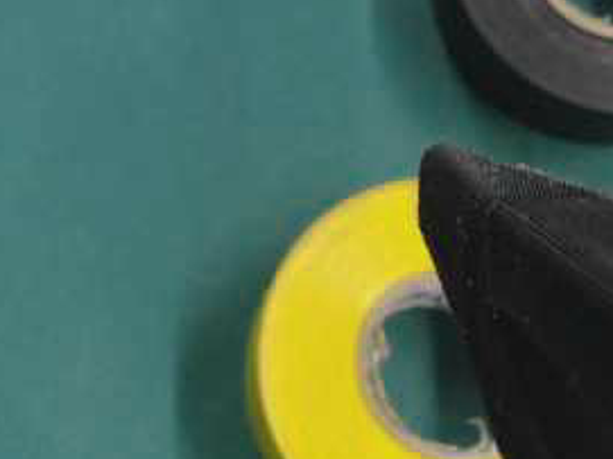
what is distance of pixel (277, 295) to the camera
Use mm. 274mm
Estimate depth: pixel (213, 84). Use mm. 305mm
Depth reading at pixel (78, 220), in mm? 291mm
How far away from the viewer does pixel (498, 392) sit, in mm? 145mm
